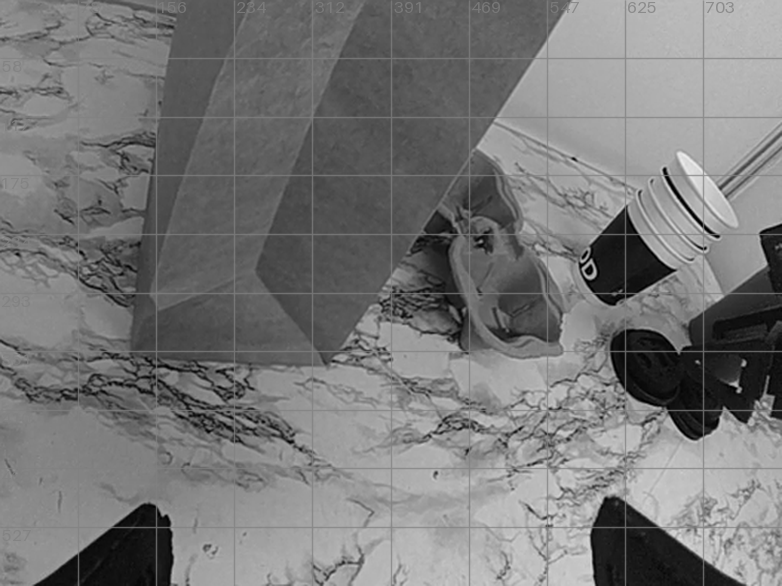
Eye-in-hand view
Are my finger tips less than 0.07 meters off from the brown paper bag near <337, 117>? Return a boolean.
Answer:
False
